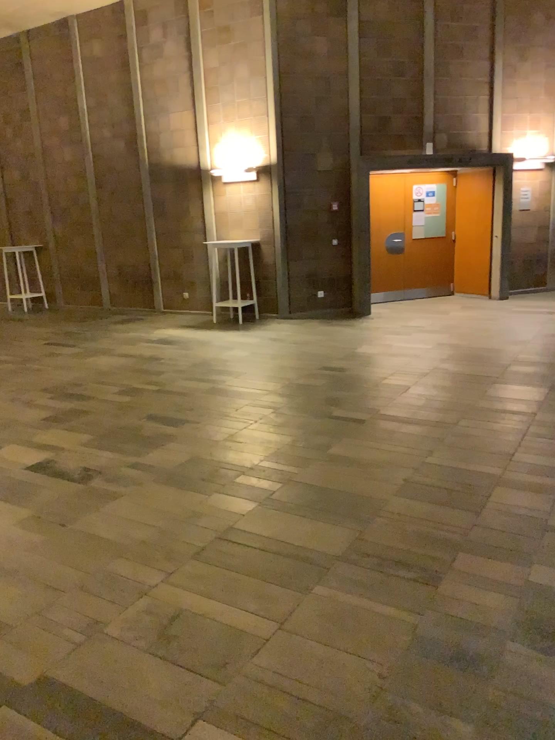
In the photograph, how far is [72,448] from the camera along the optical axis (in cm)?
424

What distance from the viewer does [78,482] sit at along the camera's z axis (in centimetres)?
365

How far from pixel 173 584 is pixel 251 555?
1.25ft

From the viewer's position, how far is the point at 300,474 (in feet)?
12.0

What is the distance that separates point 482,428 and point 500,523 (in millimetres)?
1323

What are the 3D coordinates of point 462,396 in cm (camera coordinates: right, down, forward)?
(148, 27, 488)

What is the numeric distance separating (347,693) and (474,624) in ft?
1.92

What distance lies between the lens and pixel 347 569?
2.65m

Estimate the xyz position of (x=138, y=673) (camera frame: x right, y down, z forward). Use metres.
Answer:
(-0.47, 1.06, 2.09)

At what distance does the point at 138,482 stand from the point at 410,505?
1564 mm

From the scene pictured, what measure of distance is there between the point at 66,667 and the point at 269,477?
1.67 metres

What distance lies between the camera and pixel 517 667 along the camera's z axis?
2037 mm

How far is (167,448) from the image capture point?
4137mm

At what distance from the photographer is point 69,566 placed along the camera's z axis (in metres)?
2.76

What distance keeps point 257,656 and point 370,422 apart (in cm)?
250

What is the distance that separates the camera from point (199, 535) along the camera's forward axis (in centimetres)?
298

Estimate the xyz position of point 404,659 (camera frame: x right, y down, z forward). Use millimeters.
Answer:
(439, 1017, 2100)

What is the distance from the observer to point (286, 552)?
2803 millimetres
